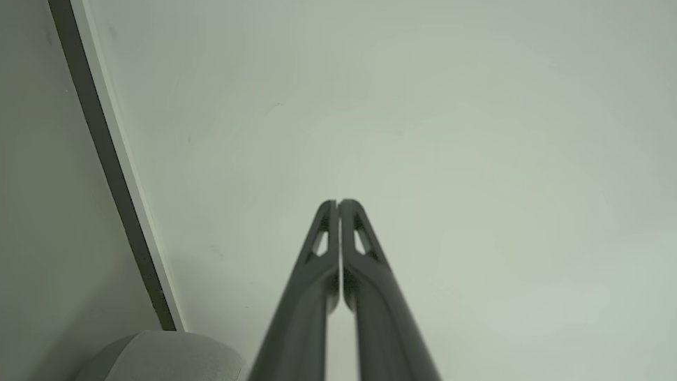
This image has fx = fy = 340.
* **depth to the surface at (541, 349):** 0.913 meters.
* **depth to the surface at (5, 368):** 0.472 meters.
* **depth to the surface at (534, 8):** 0.533 meters.
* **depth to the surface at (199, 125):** 0.639 meters.
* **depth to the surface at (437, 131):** 0.638 meters.
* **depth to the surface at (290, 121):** 0.634 meters.
